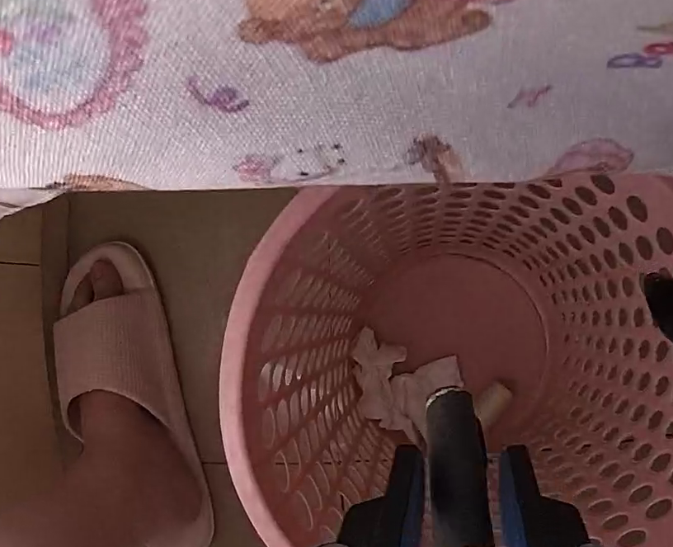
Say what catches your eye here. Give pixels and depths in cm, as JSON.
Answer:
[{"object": "small tan cylinder", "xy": [496, 399], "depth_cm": 38.4}, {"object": "pink perforated waste basket", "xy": [627, 290], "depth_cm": 26.5}, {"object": "dark roll", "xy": [458, 480], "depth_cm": 11.5}]

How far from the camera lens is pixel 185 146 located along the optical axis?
79 millimetres

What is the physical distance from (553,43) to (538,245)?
0.938 feet

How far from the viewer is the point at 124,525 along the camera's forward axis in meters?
0.303

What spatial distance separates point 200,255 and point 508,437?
300 millimetres

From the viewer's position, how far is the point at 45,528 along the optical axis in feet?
0.824

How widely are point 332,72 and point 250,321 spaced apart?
0.143m

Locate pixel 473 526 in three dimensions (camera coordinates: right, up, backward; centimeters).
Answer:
(2.9, -5.8, -10.2)

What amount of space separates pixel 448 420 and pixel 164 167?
0.321 ft

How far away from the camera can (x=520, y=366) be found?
15.48 inches

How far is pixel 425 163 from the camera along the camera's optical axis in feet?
0.302

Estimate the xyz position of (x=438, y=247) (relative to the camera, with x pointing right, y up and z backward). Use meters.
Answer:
(0.080, 0.021, -0.394)

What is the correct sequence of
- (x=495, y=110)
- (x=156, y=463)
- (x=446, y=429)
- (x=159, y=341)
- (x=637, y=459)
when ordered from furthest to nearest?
1. (x=159, y=341)
2. (x=156, y=463)
3. (x=637, y=459)
4. (x=446, y=429)
5. (x=495, y=110)

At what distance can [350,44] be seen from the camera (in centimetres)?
6.2

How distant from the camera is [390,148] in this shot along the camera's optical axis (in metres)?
0.087

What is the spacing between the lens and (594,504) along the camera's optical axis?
0.247 m

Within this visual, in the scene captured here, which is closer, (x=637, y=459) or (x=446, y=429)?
(x=446, y=429)

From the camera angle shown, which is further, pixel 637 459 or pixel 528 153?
pixel 637 459
